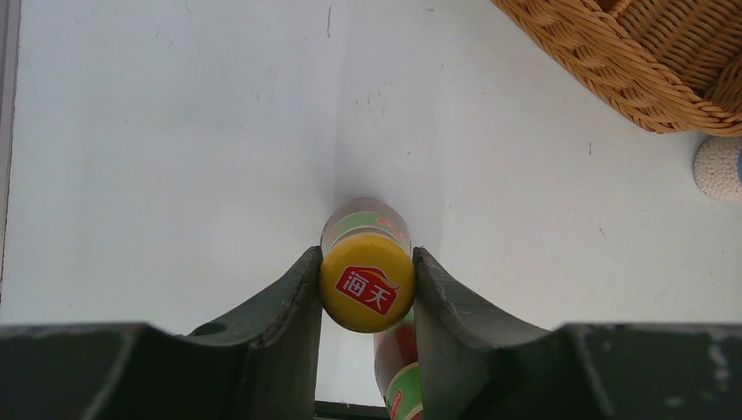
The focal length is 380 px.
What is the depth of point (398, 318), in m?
0.122
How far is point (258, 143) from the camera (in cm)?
30.8
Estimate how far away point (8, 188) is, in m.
0.305
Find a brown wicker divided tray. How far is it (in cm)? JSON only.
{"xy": [626, 41], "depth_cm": 25.0}
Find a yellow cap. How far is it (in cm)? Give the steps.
Pixel: (367, 271)
Endpoints: (367, 233), (367, 332)
Size in the image = 332 - 233 = 99 px
True size: about 3.2 cm
Depth = focal length * true size / size in the image = 380 * 3.2 / 99 = 12.3 cm
